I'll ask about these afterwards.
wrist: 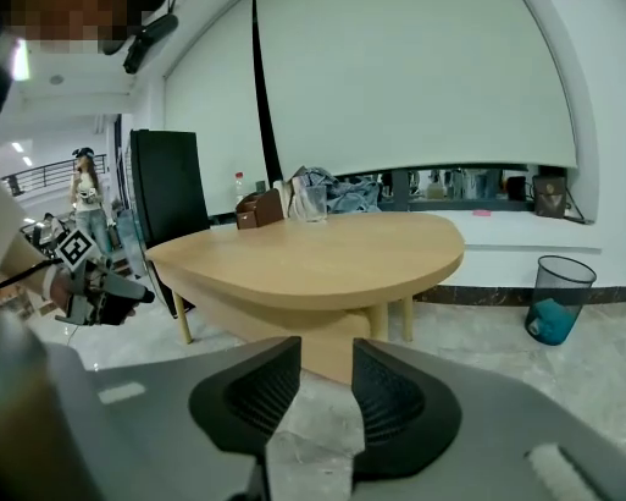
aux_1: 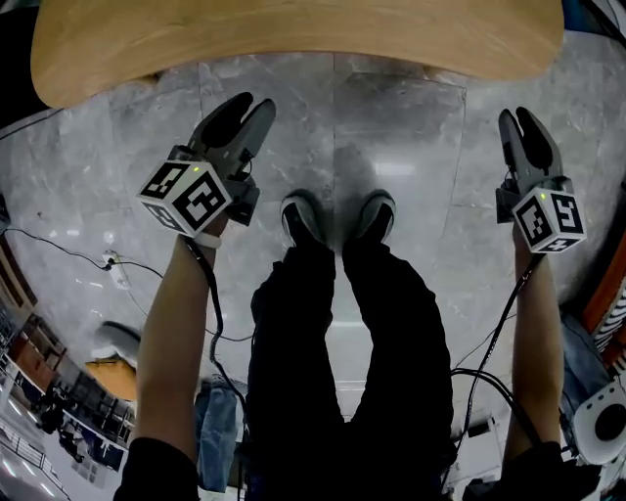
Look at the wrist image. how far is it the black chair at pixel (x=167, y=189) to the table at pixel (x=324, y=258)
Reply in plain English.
About 1066 millimeters.
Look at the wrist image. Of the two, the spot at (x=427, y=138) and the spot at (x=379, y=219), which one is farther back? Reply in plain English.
Looks like the spot at (x=427, y=138).
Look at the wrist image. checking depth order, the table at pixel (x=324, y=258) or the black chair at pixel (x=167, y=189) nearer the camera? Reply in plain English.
Pretty sure it's the table.
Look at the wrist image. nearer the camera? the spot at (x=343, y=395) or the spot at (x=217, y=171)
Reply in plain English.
the spot at (x=343, y=395)
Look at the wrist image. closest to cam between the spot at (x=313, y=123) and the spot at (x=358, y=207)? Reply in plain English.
The spot at (x=358, y=207).
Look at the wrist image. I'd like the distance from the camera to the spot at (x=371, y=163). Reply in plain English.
Close to 863 millimeters.
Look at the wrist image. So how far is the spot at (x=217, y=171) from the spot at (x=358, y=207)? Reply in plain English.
I'd say 1308 millimeters.
